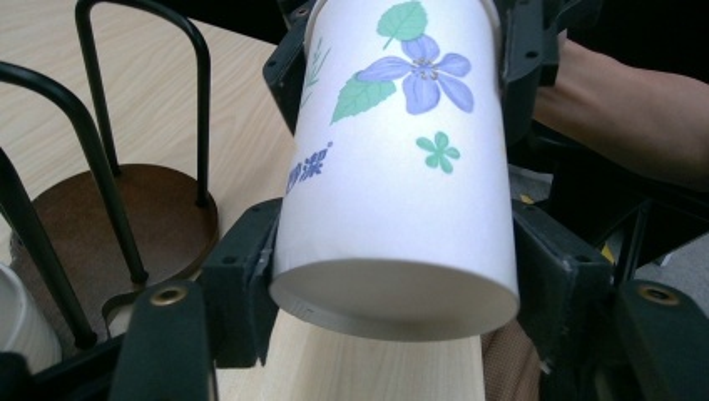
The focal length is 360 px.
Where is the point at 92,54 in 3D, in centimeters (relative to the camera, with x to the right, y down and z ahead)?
(-14.1, -7.9, 19.3)

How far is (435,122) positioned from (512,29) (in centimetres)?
4.7

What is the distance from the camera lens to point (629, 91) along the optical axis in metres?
0.273

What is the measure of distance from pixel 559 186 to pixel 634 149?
121 millimetres

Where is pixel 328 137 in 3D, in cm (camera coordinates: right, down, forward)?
(-0.5, -1.2, 7.0)

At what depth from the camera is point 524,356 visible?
0.979 feet

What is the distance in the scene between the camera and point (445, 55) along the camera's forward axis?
0.251ft

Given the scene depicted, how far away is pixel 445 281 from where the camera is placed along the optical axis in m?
0.062

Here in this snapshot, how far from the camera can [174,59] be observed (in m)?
0.399

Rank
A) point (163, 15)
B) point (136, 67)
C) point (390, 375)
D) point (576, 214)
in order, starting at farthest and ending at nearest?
point (576, 214) → point (136, 67) → point (390, 375) → point (163, 15)

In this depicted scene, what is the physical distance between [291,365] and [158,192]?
0.144m

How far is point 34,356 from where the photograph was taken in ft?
0.449

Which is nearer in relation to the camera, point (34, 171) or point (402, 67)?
point (402, 67)

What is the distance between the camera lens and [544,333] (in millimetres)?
70

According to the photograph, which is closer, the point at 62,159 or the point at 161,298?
the point at 161,298

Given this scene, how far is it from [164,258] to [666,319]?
22.3 cm

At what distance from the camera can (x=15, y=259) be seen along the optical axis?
18.9 cm

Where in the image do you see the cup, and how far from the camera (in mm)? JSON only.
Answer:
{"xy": [402, 167], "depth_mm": 62}
